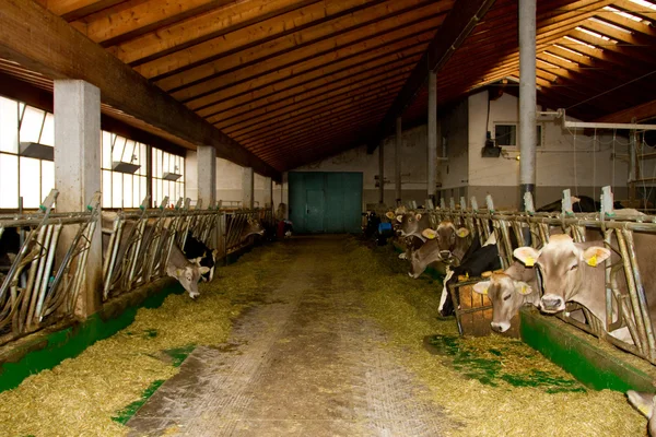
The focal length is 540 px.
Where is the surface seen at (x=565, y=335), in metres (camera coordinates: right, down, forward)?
(2.04, 1.01, 4.61)

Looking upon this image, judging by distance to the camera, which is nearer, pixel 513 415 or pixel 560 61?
pixel 513 415

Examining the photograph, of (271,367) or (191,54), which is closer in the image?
(271,367)

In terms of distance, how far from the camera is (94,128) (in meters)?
5.52

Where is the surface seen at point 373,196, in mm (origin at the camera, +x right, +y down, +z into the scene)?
(2298, -1135, 27141)

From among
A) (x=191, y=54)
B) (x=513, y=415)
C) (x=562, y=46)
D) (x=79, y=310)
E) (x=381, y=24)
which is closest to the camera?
(x=513, y=415)

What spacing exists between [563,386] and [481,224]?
423cm

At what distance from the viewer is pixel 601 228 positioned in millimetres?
4250

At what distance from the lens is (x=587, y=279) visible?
4.49 m

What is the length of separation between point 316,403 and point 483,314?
257 cm

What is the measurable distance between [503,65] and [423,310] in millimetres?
10629

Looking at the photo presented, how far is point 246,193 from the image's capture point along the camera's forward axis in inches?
693

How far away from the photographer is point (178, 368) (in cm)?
482

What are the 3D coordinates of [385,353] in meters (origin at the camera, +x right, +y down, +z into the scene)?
(0.57, 1.35, 5.36)

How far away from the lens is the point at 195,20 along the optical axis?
6094 mm

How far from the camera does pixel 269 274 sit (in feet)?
37.1

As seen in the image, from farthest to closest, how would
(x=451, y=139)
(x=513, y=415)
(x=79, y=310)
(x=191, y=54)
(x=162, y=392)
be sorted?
1. (x=451, y=139)
2. (x=191, y=54)
3. (x=79, y=310)
4. (x=162, y=392)
5. (x=513, y=415)

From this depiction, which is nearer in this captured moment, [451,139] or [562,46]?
[562,46]

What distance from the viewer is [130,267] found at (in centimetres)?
698

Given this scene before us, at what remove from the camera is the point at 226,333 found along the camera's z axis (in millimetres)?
6109

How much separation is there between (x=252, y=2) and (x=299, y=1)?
591 mm

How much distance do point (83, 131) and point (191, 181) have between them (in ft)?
66.4

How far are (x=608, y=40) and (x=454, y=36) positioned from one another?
20.3ft
